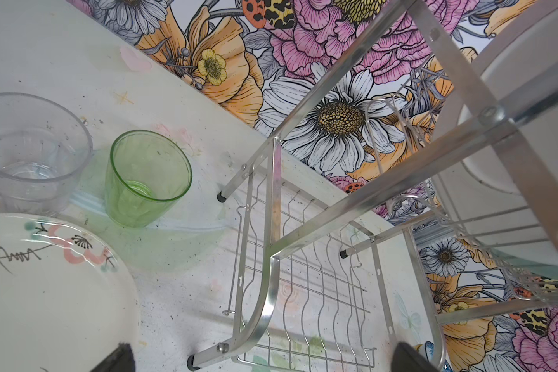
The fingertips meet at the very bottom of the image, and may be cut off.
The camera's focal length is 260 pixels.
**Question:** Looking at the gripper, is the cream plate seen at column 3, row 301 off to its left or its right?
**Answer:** left

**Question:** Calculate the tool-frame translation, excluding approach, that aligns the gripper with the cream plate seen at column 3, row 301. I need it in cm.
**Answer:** 22.6 centimetres to the left, 8.1 centimetres down

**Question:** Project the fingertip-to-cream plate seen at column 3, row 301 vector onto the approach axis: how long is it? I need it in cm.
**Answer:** around 11.2 centimetres

